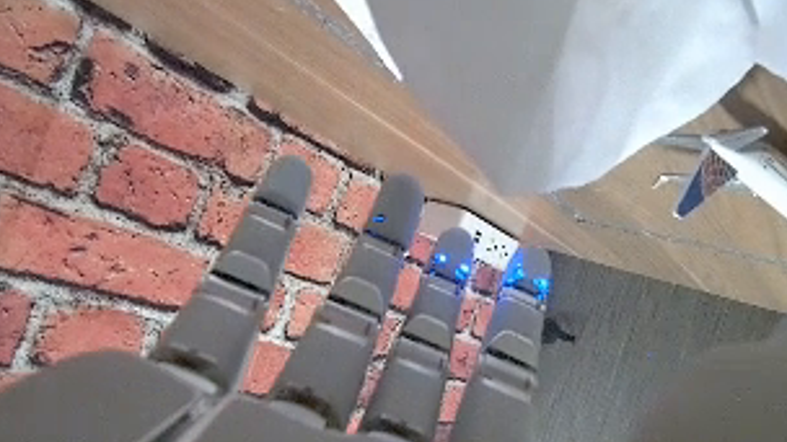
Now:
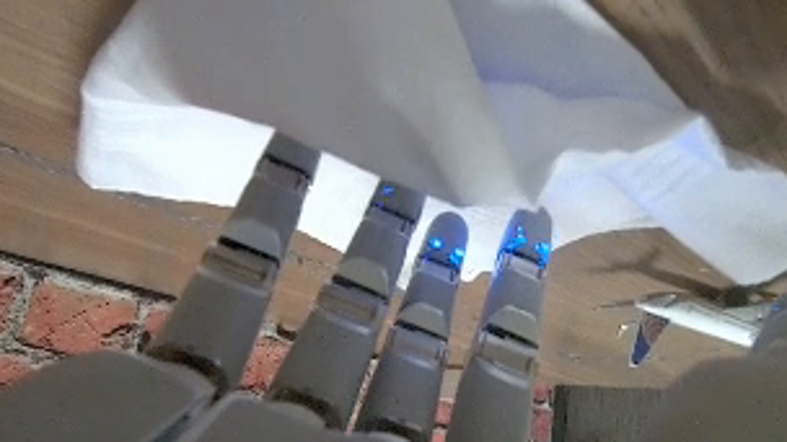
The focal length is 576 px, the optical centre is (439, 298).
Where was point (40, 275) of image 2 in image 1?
out of view
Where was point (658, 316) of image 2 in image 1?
[725, 162]
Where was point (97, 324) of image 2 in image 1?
[28, 30]
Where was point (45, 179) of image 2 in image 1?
out of view
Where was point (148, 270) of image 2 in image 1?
out of view
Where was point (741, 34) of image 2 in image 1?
out of view
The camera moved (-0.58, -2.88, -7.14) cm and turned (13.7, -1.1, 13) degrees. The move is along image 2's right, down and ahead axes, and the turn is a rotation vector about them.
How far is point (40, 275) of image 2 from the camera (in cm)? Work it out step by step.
Match in image 1: out of view, so can't triangulate
Estimated depth: about 50.6 cm
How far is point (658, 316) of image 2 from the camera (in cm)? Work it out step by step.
Match in image 1: (725, 162)
Lens distortion: small, but non-square pixels can throw off triangulation
Estimated depth: about 31.4 cm
